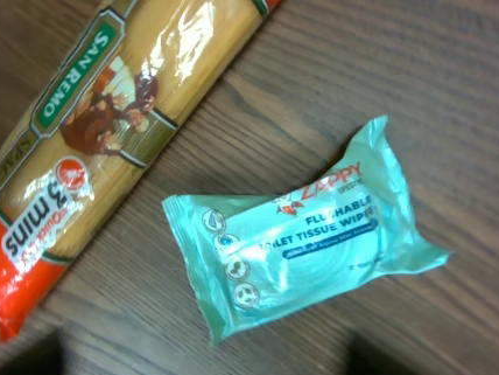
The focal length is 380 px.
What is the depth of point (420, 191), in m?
0.204
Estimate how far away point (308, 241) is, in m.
0.190
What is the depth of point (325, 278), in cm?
19.4
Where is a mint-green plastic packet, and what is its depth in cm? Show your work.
Pixel: (280, 251)
Endpoints: (187, 274), (408, 192)
Size in the image = √((408 − 187)² + (274 − 192)²) = 236 px
Actual size ≈ 12.3 cm
Depth = focal length × actual size / size in the image = 380 × 12.3 / 236 = 19.8 cm
